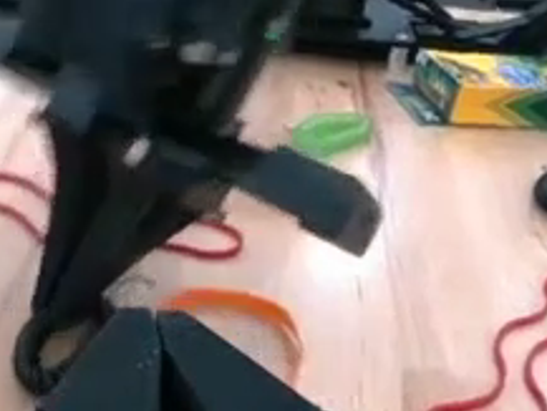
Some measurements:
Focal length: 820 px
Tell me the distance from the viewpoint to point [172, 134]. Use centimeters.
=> 29.0 centimeters
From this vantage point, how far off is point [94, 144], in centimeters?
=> 29.5 centimeters
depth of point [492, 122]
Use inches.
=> 22.6 inches
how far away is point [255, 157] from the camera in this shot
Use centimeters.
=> 28.3 centimeters
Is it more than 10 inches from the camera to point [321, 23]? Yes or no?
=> yes
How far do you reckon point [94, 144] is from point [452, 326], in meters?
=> 0.172 meters
